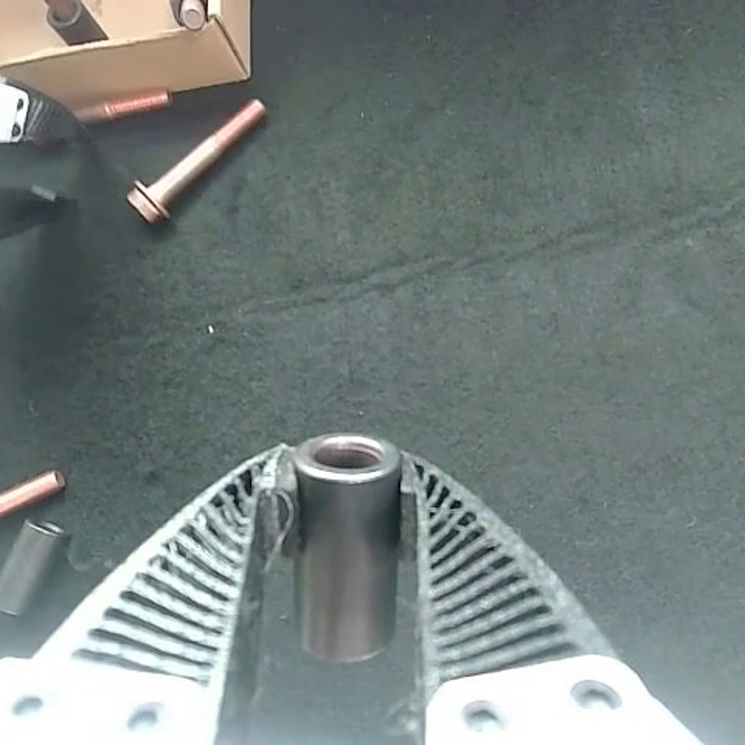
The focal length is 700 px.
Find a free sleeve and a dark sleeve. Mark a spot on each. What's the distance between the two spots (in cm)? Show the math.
Free sleeve: at (28, 565), depth ≈ 27.0 cm
Dark sleeve: at (343, 559), depth ≈ 12.4 cm
Difference in the image plane ≈ 13.5 cm
Depth difference = 27.0 − 12.4 = 14.6 cm
Distance = √(difference in the image plane² + depth difference²) = √(13.5² + 14.6²) = 19.9 cm
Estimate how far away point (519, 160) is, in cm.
29.5
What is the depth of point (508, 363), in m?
0.271
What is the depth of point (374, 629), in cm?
13.0
